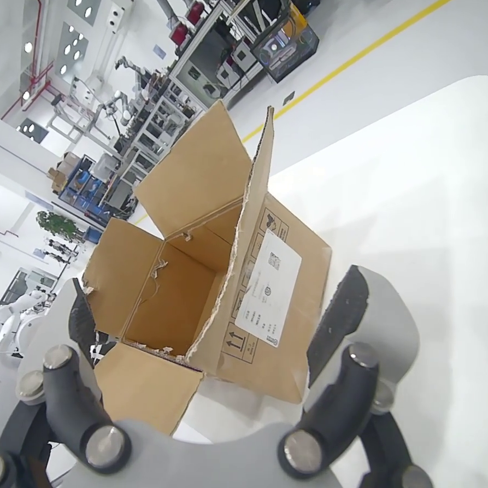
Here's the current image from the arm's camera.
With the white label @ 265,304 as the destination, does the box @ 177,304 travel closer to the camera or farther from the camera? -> closer
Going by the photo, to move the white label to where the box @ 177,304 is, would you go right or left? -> left
